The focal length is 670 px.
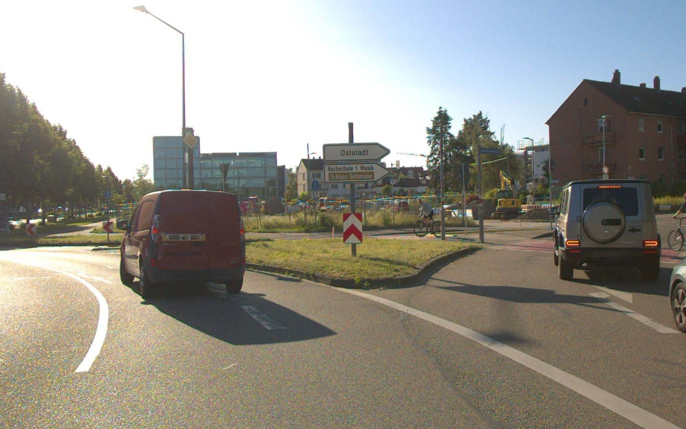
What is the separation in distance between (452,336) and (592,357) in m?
1.59

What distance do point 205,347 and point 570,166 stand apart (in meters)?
68.6

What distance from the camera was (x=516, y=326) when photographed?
8124 millimetres

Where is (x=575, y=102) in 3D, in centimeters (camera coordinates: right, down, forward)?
(2456, -1126, 6961)

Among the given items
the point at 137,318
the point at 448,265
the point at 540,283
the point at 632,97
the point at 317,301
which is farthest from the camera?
the point at 632,97

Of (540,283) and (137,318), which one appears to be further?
(540,283)

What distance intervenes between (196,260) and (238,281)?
1160 mm

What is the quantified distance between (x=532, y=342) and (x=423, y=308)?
8.68 feet

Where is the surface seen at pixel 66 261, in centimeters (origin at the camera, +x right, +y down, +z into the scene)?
(-783, 127, 1903)

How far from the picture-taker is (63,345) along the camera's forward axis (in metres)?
7.31

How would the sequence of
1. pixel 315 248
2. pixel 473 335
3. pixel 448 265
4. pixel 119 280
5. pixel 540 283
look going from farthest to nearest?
pixel 315 248
pixel 448 265
pixel 119 280
pixel 540 283
pixel 473 335

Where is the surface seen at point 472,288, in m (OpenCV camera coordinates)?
(2.33, 1.26, 11.92)

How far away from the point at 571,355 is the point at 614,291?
201 inches

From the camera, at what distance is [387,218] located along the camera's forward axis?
127 feet

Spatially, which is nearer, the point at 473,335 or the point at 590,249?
the point at 473,335

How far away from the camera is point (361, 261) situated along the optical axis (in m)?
15.1

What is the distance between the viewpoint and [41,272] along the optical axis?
15.9 m

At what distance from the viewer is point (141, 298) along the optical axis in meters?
11.0

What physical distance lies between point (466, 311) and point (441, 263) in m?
7.16

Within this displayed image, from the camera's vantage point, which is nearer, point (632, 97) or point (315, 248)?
point (315, 248)

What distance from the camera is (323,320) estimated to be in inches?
340

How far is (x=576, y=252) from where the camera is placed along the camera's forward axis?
1287cm

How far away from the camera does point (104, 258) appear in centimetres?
2061
